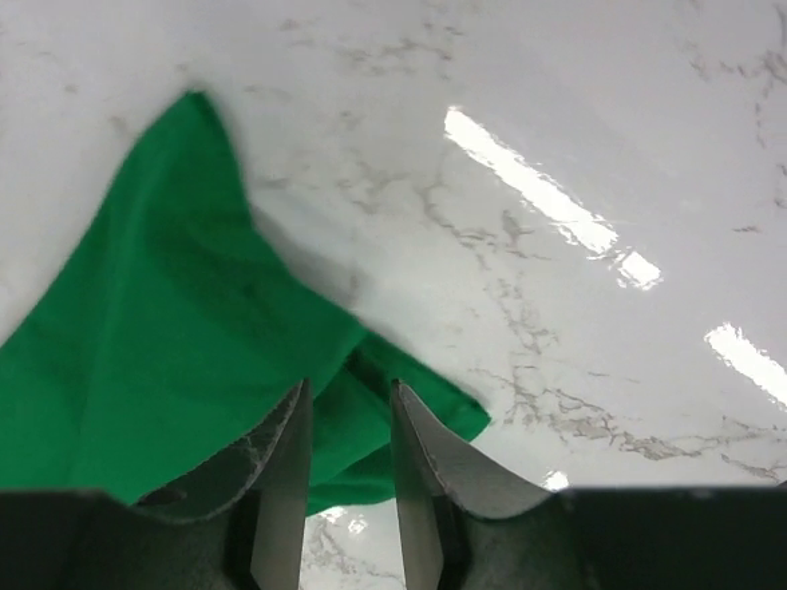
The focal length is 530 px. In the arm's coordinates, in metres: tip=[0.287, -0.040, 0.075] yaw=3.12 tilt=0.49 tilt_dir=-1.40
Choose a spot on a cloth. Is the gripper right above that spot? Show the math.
Cloth: pixel (173, 331)
Going straight down, the gripper lands at: (362, 336)
Offset right in the image ≈ -0.069 m
Offset up in the image ≈ 0.002 m
Image right, in the arm's axes = (cos(yaw), sin(yaw)) = (cos(3.12), sin(3.12)) = (-1.000, 0.022)
Image up, in the arm's axes = (-sin(yaw), cos(yaw)) = (-0.022, -1.000)
Move = offset right * image right + offset up * image up = -0.069 * (-1.000, 0.022) + 0.002 * (-0.022, -1.000) = (0.069, -0.004) m
Goal = tip + move = (0.287, -0.040) + (0.069, -0.004) = (0.356, -0.044) m
Distance to move = sqrt(0.069^2 + (-0.004)^2) = 0.069 m
Lined up (within 0.02 m)? 0.069 >= 0.02, so no
